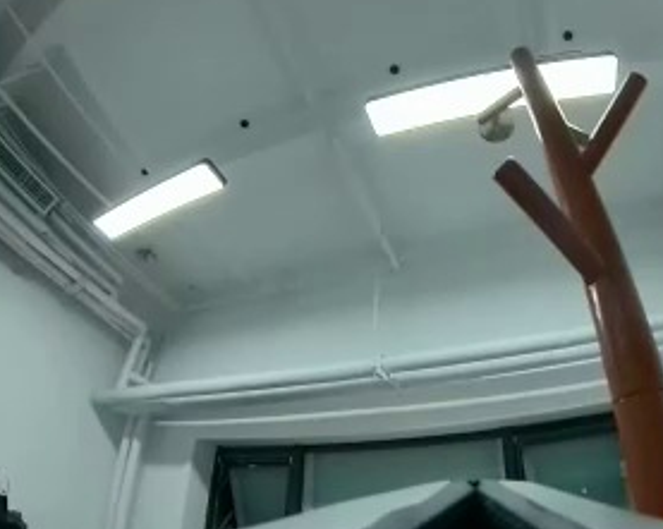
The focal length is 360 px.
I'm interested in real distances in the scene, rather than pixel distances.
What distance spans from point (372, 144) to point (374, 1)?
0.829 meters

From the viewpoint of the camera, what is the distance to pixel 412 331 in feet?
7.931

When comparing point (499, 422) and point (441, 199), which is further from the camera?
point (441, 199)

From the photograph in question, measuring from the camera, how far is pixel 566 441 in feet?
6.171

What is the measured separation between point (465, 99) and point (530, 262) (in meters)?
1.314

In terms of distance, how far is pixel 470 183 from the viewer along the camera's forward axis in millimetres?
2307

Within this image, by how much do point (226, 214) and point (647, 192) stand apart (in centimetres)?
313.6

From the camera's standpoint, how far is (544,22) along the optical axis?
1514mm

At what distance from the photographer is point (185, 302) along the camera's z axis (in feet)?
12.085

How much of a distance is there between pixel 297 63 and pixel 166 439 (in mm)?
3346

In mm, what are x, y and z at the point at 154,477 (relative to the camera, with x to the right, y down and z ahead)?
(-1802, 1900, 3190)

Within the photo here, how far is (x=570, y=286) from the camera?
6.449 feet

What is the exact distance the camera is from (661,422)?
101 millimetres

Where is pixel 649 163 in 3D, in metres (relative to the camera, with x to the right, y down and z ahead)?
(2.082, -0.791, 1.814)

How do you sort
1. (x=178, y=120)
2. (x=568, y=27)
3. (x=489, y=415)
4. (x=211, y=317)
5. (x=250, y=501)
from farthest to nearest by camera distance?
(x=211, y=317) → (x=250, y=501) → (x=178, y=120) → (x=489, y=415) → (x=568, y=27)

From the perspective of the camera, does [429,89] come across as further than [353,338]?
No

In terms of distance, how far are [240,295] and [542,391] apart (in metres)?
2.716

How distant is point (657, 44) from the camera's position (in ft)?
4.397

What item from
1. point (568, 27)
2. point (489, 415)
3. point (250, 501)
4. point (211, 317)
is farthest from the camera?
point (211, 317)

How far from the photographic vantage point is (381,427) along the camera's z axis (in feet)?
7.367

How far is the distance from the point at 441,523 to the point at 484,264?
257.8cm

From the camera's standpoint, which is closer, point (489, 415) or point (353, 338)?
point (489, 415)

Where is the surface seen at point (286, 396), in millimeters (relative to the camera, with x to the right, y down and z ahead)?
(-345, 894, 2500)
